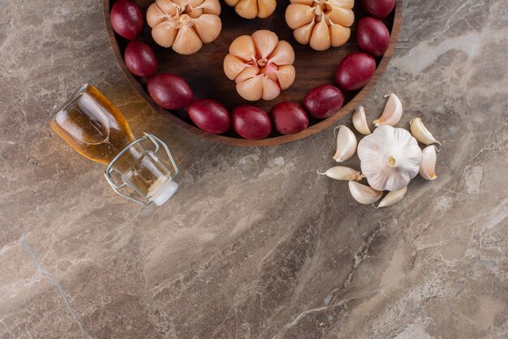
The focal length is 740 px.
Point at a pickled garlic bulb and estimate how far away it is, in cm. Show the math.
Pixel: (260, 65)
Opposite edges: (227, 54), (294, 77)
Size in pixels = √((294 − 227)² + (77 − 54)²) = 71 px
Physical size ≈ 5.6 cm
Distance = focal length × physical size / size in pixels = 740 × 5.6 / 71 = 58.4 cm
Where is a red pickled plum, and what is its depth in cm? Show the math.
Pixel: (170, 91)
Opposite edges: (148, 83), (191, 100)
Size in pixels = √((191 − 148)² + (100 − 83)²) = 46 px
Physical size ≈ 3.7 cm
Distance = focal length × physical size / size in pixels = 740 × 3.7 / 46 = 59.5 cm
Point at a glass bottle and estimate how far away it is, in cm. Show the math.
Pixel: (114, 147)
Opposite edges: (67, 102), (168, 197)
Size in pixels = √((168 − 67)² + (197 − 102)²) = 139 px
Physical size ≈ 11.1 cm
Distance = focal length × physical size / size in pixels = 740 × 11.1 / 139 = 59.1 cm
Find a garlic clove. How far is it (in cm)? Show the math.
Pixel: (342, 173)
Opposite edges: (318, 171), (363, 176)
Size in pixels = √((363 − 318)² + (176 − 171)²) = 45 px
Physical size ≈ 3.9 cm
Distance = focal length × physical size / size in pixels = 740 × 3.9 / 45 = 64.1 cm
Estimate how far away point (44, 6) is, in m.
0.630
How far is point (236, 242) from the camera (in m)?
0.636
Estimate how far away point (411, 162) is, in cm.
61.5
